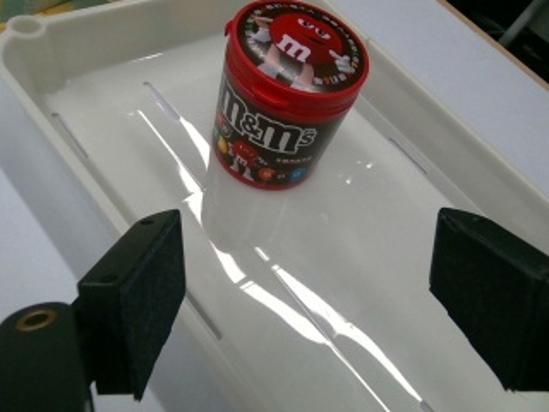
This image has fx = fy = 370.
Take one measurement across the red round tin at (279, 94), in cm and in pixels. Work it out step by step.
Actual size ~ 6.1 cm
Opposite edges: (221, 87), (352, 104)
Size in the image = sqrt((352 - 221)**2 + (104 - 87)**2) = 132 px
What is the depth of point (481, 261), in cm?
8.0
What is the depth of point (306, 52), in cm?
15.9
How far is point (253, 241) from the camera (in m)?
0.20
